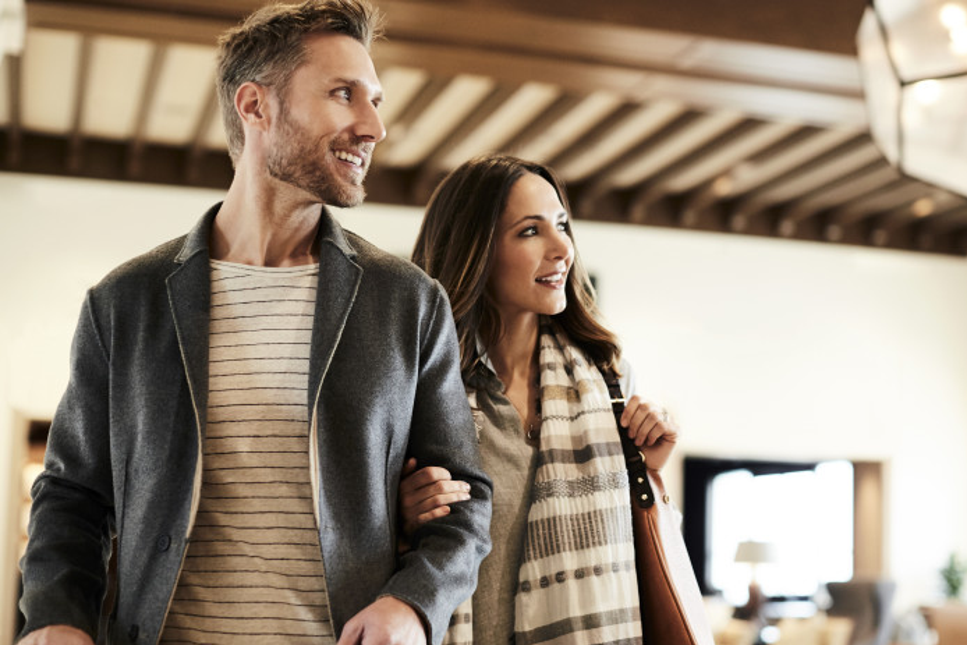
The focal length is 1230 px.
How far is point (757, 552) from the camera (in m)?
12.21
